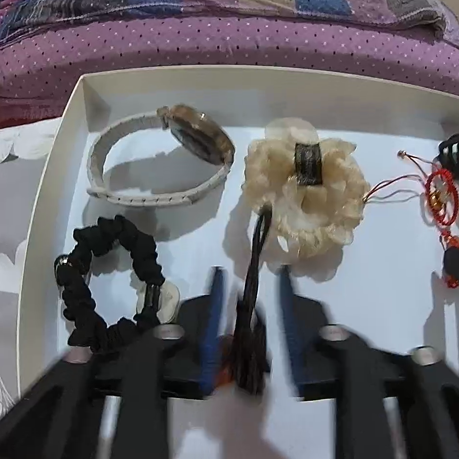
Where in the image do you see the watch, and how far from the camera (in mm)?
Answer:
(163,168), 175 mm
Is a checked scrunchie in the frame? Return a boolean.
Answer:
false
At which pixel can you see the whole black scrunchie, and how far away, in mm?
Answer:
(108,275), 144 mm
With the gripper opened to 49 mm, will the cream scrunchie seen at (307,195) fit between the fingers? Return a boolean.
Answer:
false
